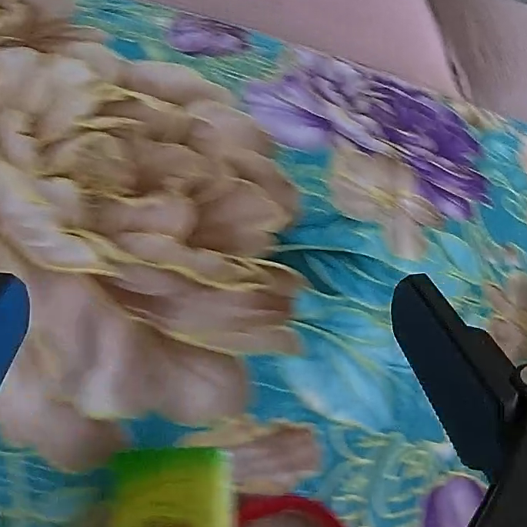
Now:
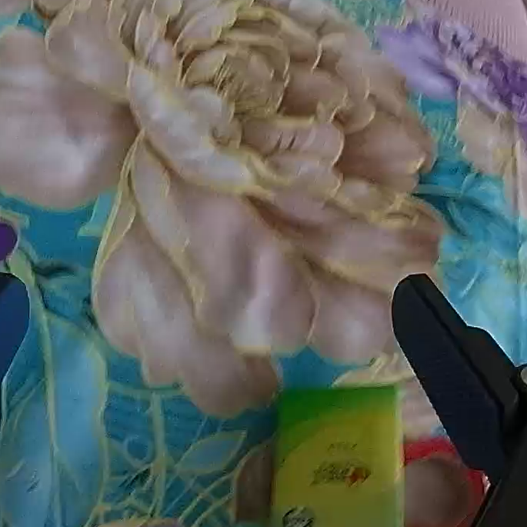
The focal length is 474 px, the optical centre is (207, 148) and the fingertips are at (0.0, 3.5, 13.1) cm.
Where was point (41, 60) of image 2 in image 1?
out of view
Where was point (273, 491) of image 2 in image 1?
out of view
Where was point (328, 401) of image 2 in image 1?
[156, 463]
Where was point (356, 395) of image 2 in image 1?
[184, 457]
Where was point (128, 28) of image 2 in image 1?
out of view
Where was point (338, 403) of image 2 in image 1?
[163, 465]
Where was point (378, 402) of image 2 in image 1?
[199, 466]
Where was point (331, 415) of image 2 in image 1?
[158, 475]
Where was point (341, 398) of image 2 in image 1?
[167, 460]
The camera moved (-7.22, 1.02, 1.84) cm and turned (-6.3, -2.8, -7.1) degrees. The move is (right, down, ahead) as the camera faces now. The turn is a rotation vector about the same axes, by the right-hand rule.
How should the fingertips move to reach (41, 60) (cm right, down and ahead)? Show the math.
Match in image 1: out of view, so can't triangulate
Depth ≈ 24.2 cm
Right of the camera ≈ -9.0 cm
Down from the camera ≈ -4.8 cm
Offset = (right, down, depth) - fingertips = (-9.0, -4.8, 24.2) - (0.0, 3.5, 13.1) = (-9.0, -8.3, 11.1) cm
Between the fingers? no
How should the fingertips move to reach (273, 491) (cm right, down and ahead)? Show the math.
Match in image 1: out of view, so can't triangulate
Depth ≈ 13.6 cm
Right of the camera ≈ 2.4 cm
Down from the camera ≈ 12.3 cm
Offset = (right, down, depth) - fingertips = (2.4, 12.3, 13.6) - (0.0, 3.5, 13.1) = (2.4, 8.8, 0.5) cm
Between the fingers? no
